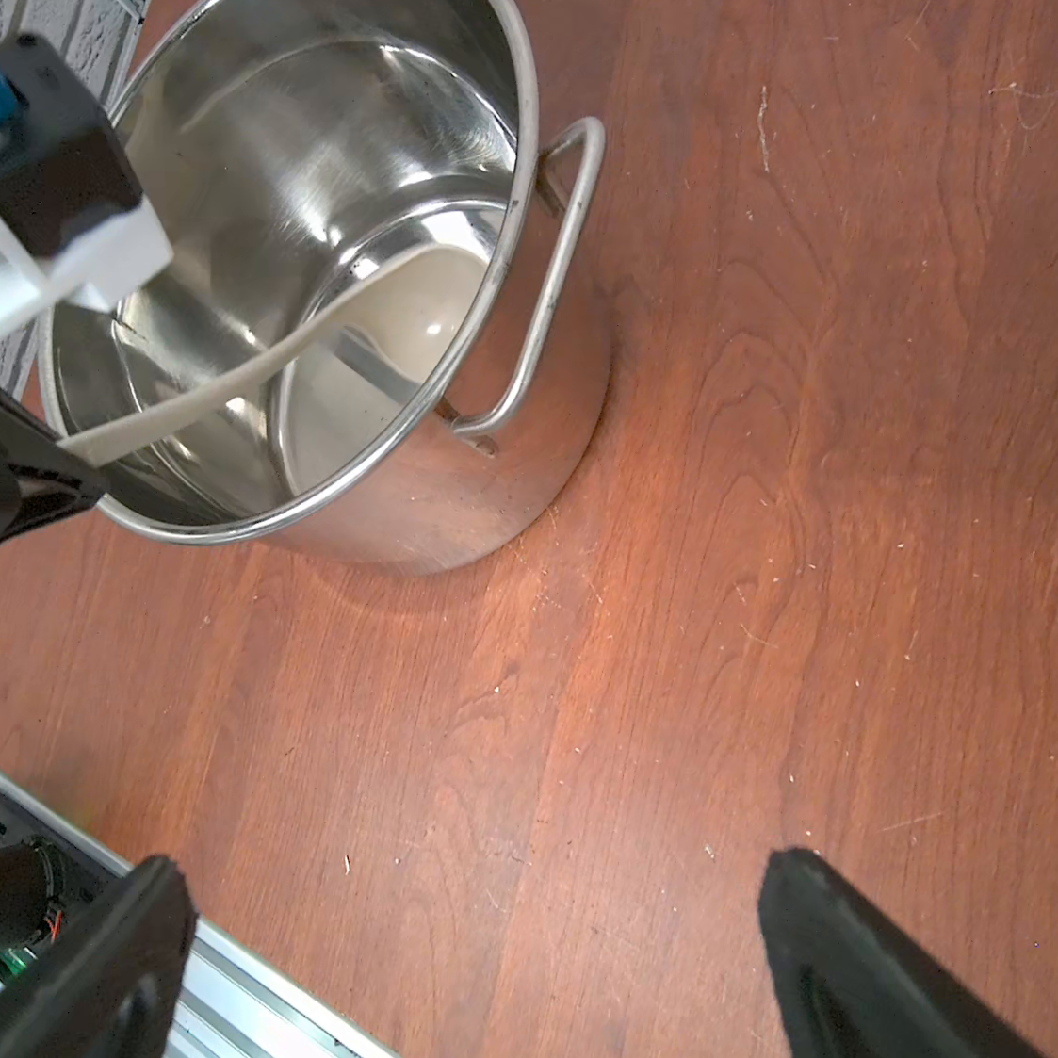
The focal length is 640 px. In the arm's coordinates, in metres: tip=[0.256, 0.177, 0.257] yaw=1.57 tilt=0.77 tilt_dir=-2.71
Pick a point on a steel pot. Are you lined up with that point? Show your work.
Steel pot: pixel (326, 119)
Where the gripper would land if lowered vertically: (673, 748)
Gap right in the image ~ -0.167 m
Gap up in the image ~ 0.332 m
Image right, in the arm's axes = (cos(yaw), sin(yaw)) = (cos(1.57), sin(1.57)) = (0.001, 1.000)
Image up, in the arm's axes = (-sin(yaw), cos(yaw)) = (-1.000, 0.001)
Move = gap right * image right + gap up * image up = -0.167 * (0.001, 1.000) + 0.332 * (-1.000, 0.001) = (-0.332, -0.167) m
Goal = tip + move = (0.256, 0.177) + (-0.332, -0.167) = (-0.076, 0.010) m
Distance to move = sqrt((-0.332)**2 + (-0.167)**2) = 0.372 m
Lined up (within 0.02 m)? 0.372 >= 0.02, so no
